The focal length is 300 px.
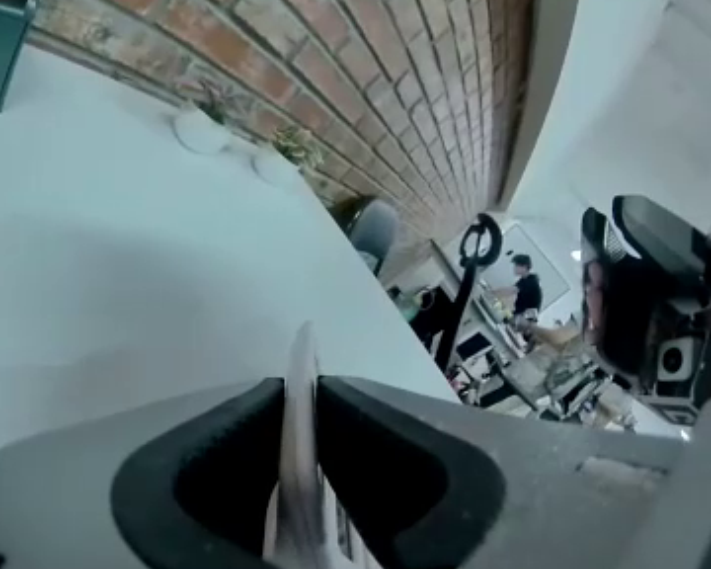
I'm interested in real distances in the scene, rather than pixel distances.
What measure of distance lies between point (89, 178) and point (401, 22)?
1.714ft

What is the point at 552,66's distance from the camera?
0.654 meters

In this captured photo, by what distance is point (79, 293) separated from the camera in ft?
0.361

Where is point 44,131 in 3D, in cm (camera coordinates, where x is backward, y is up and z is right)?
(-11.7, 9.4, -20.7)

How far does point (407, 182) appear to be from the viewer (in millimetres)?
1025

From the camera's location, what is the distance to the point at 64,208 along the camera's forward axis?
117 millimetres

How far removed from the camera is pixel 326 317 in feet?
0.959

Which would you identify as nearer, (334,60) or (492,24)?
(334,60)

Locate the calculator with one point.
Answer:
[307, 508]

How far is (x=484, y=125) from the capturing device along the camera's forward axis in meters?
1.015

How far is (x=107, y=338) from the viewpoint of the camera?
0.114 metres

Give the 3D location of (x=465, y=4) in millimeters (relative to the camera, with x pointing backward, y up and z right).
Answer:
(-426, 531, 244)

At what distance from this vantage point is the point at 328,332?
279mm

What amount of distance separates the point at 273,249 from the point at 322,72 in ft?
1.056

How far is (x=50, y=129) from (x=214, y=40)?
0.757ft

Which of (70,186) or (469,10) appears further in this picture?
(469,10)

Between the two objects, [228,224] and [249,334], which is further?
[228,224]

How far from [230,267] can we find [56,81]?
0.229 meters
